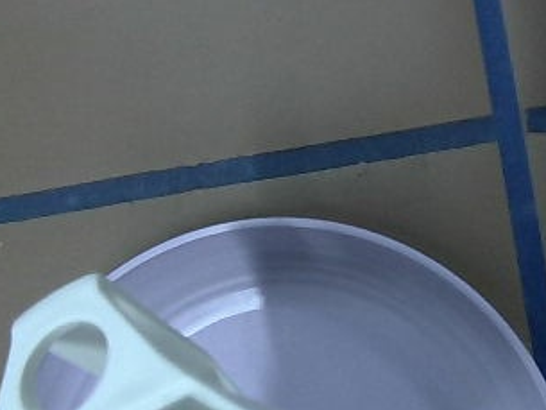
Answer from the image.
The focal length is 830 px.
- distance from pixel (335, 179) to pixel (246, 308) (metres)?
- 0.058 metres
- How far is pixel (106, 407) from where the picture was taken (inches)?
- 6.5 inches
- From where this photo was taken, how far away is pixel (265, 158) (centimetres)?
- 31.2 centimetres
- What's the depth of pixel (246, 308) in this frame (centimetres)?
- 30.0 centimetres
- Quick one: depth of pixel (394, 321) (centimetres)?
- 28.9 centimetres
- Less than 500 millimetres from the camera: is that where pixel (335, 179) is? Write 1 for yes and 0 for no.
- 1
